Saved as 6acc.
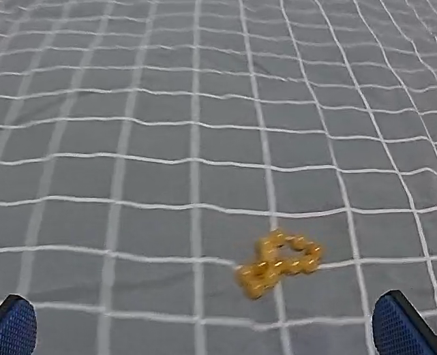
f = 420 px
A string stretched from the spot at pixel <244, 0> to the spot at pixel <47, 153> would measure 315 mm.
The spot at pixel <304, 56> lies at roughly 391 mm from the camera.
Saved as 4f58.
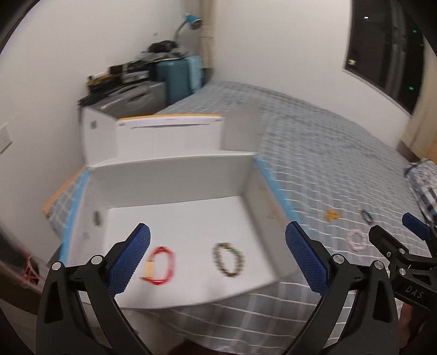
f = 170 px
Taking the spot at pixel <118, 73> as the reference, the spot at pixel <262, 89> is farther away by 440 mm.
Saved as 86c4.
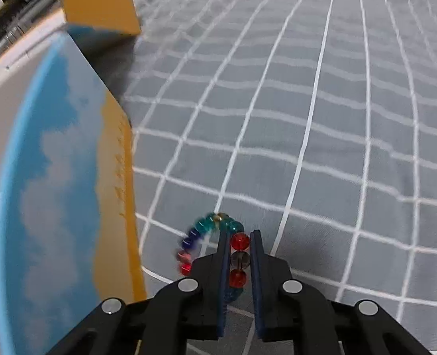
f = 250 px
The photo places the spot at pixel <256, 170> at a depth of 175 mm.
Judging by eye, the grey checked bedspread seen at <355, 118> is 175 mm from the camera.
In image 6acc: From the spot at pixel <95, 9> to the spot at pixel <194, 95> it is 203 mm.
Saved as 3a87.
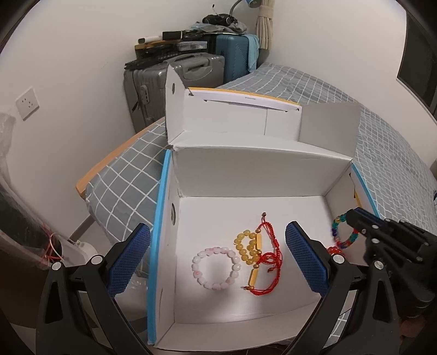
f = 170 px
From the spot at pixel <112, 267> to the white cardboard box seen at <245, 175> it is 234 mm.
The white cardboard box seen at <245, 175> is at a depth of 269 mm.
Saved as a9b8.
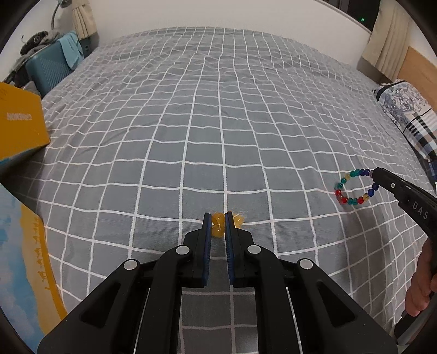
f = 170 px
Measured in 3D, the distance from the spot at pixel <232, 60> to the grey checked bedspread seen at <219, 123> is 387 mm.
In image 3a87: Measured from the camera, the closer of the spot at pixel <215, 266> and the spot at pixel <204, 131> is the spot at pixel <215, 266>.
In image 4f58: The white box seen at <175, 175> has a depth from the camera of 318 mm.
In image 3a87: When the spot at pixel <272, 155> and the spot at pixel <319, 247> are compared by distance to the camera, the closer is the spot at pixel <319, 247>.
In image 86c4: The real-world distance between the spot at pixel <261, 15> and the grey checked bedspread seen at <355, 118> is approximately 213 mm.
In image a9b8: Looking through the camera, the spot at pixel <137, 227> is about 152 mm away.
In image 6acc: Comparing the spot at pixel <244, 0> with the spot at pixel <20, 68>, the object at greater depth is the spot at pixel <244, 0>.
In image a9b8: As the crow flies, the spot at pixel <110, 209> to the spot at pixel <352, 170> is 372 mm.
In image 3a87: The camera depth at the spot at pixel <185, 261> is 236 mm.
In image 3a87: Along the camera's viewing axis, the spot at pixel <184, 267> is 230 mm out.
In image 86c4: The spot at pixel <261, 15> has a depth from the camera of 281 mm.
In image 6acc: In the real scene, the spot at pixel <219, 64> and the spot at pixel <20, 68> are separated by 184 mm, point to point.
